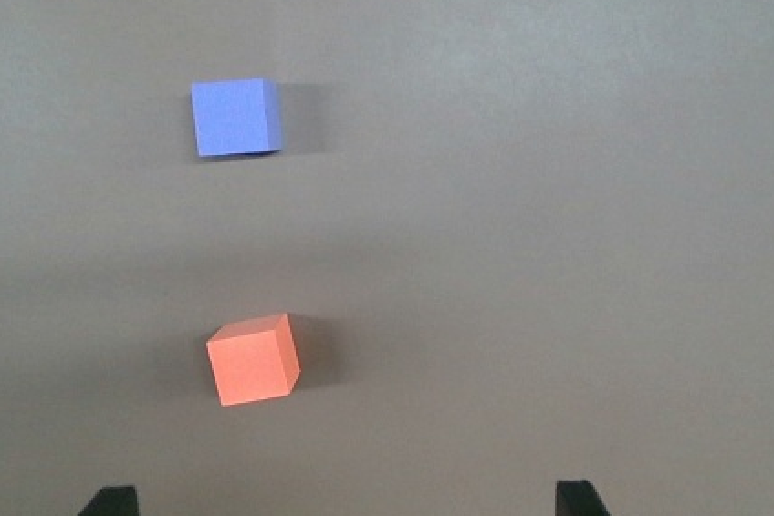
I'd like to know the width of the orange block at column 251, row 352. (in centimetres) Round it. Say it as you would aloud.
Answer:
seven centimetres
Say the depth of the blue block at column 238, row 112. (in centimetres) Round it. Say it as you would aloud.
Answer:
fifty-eight centimetres
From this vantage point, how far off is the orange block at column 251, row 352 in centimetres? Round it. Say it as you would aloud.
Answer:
sixty-two centimetres
